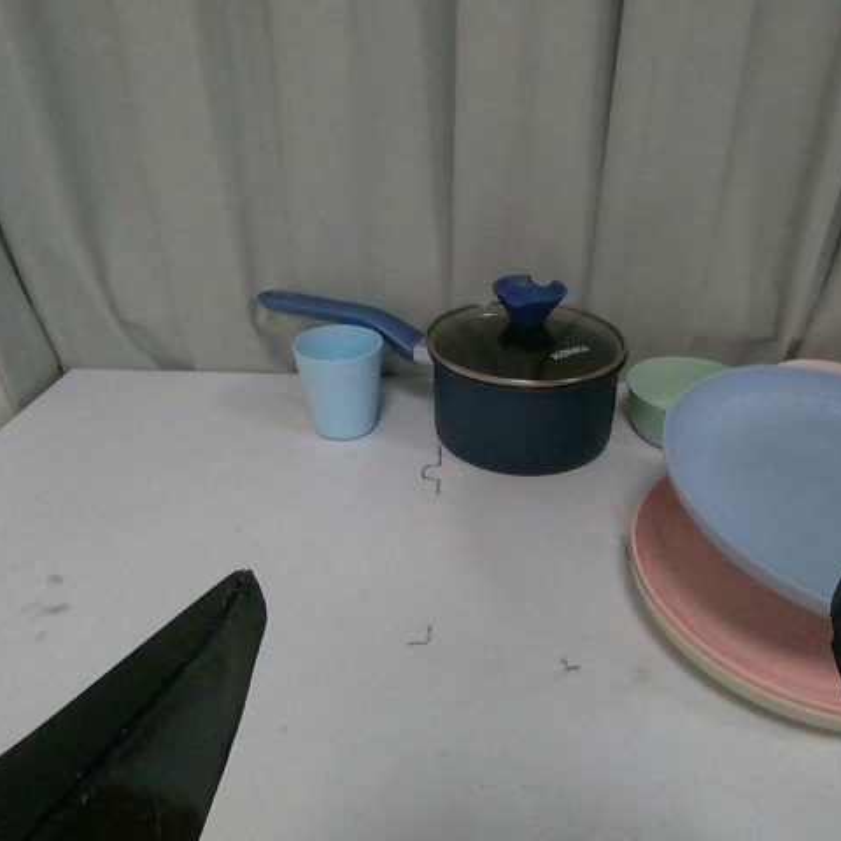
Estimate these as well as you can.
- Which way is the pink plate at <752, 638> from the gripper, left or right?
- Right.
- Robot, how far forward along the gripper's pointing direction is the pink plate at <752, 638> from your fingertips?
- About 22.5 centimetres.
